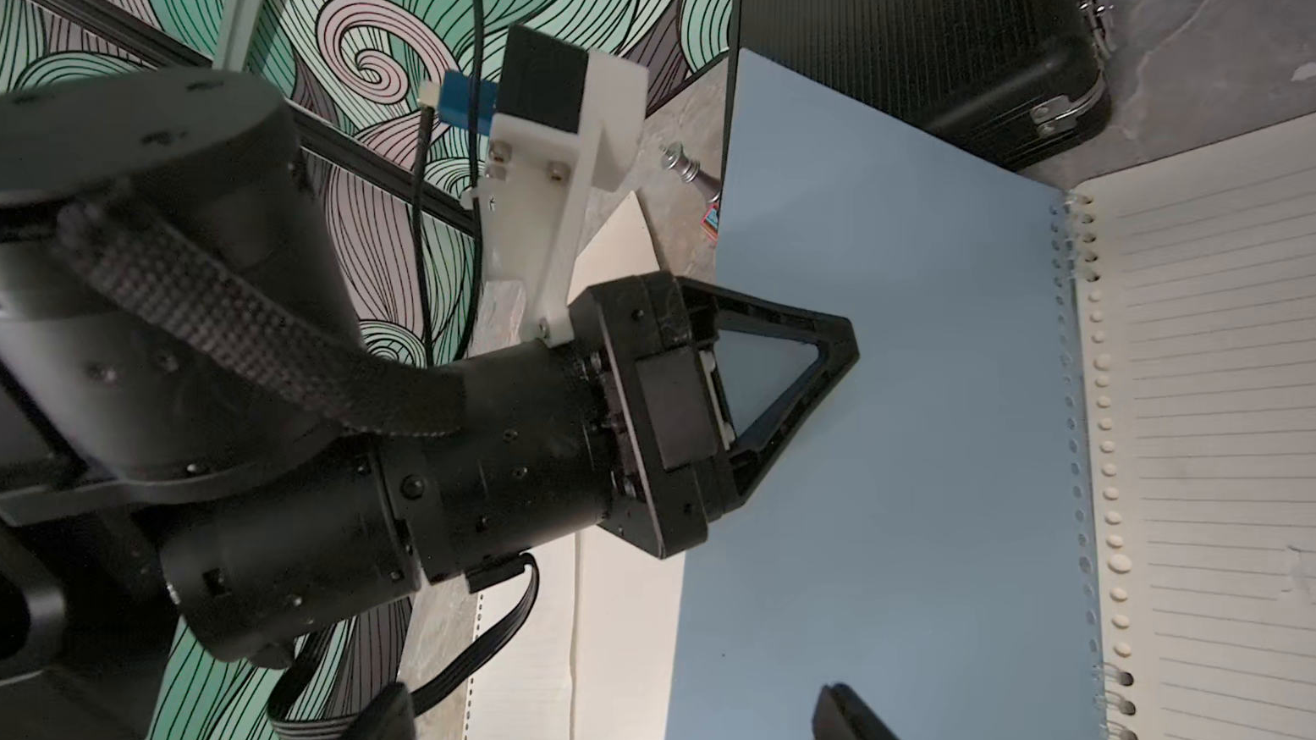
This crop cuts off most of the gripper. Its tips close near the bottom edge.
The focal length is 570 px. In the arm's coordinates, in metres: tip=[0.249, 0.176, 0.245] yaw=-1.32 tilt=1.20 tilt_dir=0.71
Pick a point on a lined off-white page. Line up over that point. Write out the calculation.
Lined off-white page: at (1242, 304)
Spot straight below the gripper: (1014, 738)
Error right in the picture ~ 0.111 m
Error up in the picture ~ 0.142 m
Picture right, in the arm's axes = (cos(yaw), sin(yaw)) = (cos(-1.32), sin(-1.32)) = (0.248, -0.969)
Picture up, in the arm's axes = (-sin(yaw), cos(yaw)) = (0.969, 0.248)
Move = error right * picture right + error up * picture up = 0.111 * (0.248, -0.969) + 0.142 * (0.969, 0.248) = (0.165, -0.072) m
New position = tip + move = (0.249, 0.176) + (0.165, -0.072) = (0.414, 0.104) m
Length of the move = sqrt(0.165**2 + (-0.072)**2) = 0.180 m
Lined up already (within 0.02 m)? 0.180 >= 0.02, so no
